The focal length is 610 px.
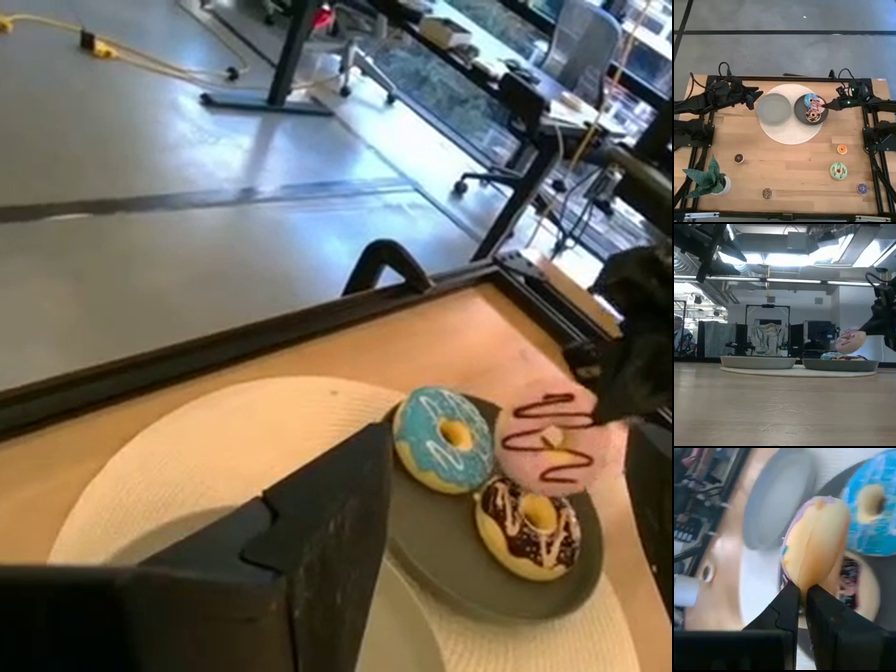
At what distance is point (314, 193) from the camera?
2.67 metres

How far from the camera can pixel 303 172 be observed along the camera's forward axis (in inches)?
109.62

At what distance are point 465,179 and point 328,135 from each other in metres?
0.80

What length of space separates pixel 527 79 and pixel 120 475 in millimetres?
1976

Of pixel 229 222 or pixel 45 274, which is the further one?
pixel 229 222

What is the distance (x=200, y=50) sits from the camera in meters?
3.34

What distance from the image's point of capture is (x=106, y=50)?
2.87 m

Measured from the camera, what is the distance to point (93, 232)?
6.362 ft

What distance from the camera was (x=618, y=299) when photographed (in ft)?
1.46

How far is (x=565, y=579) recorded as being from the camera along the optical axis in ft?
1.30

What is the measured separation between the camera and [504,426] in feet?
1.45

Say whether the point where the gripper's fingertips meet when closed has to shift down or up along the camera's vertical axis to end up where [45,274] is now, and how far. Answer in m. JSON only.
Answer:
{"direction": "up", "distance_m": 0.184}

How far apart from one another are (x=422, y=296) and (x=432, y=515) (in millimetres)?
259

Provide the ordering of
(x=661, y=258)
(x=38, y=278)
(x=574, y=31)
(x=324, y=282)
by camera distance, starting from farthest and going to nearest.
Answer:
(x=574, y=31), (x=324, y=282), (x=38, y=278), (x=661, y=258)

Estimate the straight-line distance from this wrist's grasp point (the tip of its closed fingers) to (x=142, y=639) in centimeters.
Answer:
8.0

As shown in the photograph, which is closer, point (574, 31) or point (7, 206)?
point (7, 206)

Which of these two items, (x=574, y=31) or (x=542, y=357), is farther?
(x=574, y=31)

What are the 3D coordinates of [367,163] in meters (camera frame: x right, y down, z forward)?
(0.169, -0.888, 3.134)

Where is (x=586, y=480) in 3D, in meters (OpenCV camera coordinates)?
(0.179, 0.104, 0.407)

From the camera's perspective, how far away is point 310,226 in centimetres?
245.6

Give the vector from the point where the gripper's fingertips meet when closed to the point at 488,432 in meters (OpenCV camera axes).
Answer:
(0.091, 0.056, 0.357)

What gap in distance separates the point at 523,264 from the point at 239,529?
738 millimetres

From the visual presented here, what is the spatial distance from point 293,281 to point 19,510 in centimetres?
180.9

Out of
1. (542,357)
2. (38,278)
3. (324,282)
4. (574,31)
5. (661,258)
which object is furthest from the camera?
(574,31)

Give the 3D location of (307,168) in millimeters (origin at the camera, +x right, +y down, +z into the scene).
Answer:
(-119, -760, 2818)

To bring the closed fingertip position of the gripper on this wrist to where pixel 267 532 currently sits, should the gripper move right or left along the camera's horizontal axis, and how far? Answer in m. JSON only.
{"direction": "left", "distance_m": 0.036}

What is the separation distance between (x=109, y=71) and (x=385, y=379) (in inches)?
106.86
